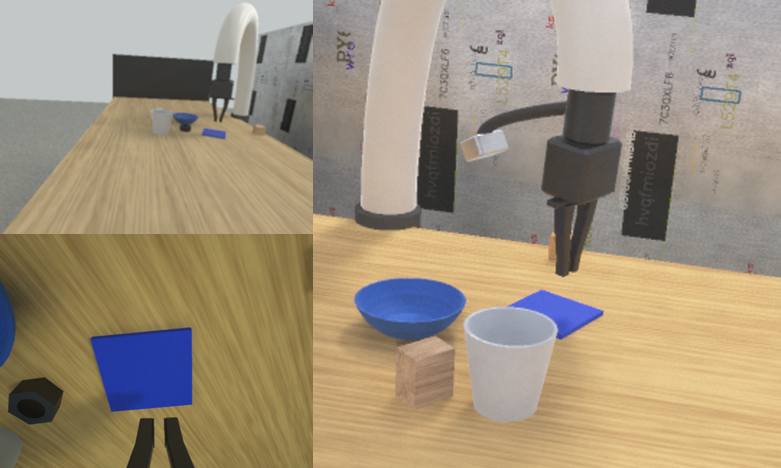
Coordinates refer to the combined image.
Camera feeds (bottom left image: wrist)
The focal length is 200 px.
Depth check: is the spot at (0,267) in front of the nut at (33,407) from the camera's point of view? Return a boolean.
True
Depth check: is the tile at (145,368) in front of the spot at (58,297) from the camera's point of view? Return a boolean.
False
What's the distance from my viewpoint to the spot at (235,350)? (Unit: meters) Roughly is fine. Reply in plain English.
Along the camera's viewing axis, the spot at (235,350) is 0.18 m out.
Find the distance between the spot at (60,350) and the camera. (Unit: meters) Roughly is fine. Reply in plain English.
The distance between the lens and the spot at (60,350) is 0.17 m.
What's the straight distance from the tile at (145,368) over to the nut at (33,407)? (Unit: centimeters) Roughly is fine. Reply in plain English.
The 3D distance between the tile at (145,368) and the nut at (33,407) comes to 12 cm.
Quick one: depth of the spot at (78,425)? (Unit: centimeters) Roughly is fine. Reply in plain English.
The distance from the camera to the spot at (78,425) is 22 cm.
